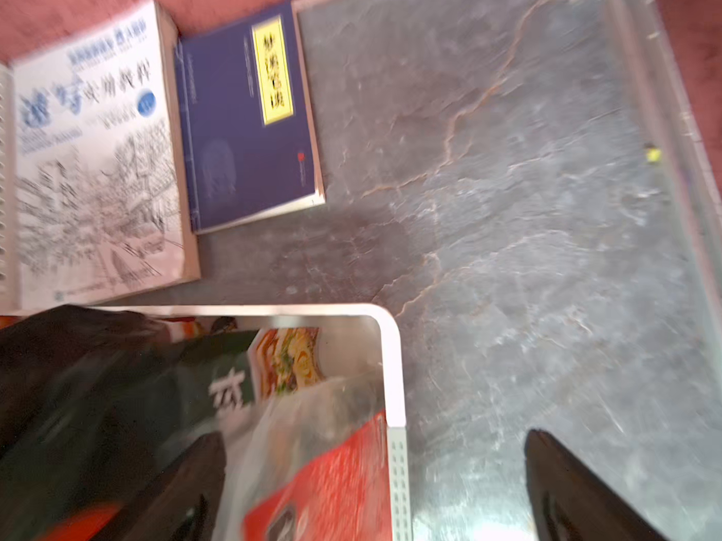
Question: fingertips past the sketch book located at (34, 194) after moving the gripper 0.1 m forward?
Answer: no

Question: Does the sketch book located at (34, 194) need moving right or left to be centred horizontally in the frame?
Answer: right

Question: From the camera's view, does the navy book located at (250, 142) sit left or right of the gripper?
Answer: left

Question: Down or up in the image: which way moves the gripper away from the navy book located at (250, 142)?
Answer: down

